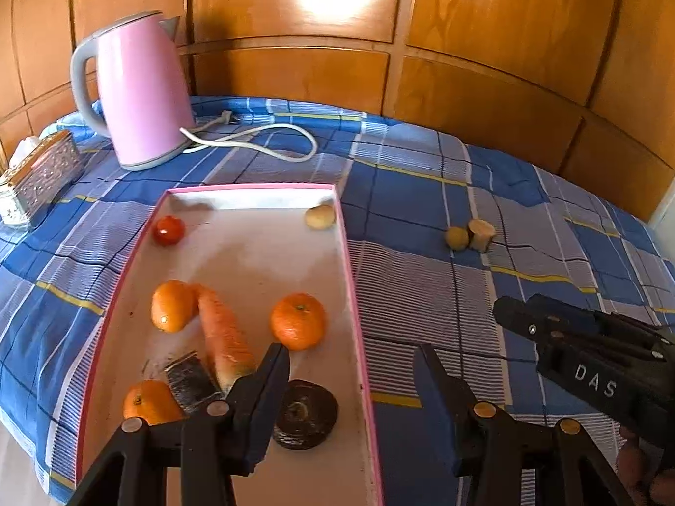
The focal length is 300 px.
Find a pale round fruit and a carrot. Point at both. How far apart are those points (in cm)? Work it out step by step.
Pale round fruit: pixel (321, 217), depth: about 28.1 cm
Carrot: pixel (222, 336), depth: about 17.6 cm
Gap across the image: about 10.6 cm
Depth gap = 28.1 - 17.6 = 10.5 cm
Total distance = sqrt(gap across the image^2 + depth gap^2) = sqrt(10.6^2 + 10.5^2) = 14.9 cm
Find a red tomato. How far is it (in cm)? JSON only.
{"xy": [168, 229], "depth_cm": 24.8}
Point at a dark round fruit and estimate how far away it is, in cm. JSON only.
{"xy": [306, 413], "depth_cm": 15.8}
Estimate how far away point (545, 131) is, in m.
0.446
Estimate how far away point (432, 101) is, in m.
0.456
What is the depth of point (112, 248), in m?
0.252
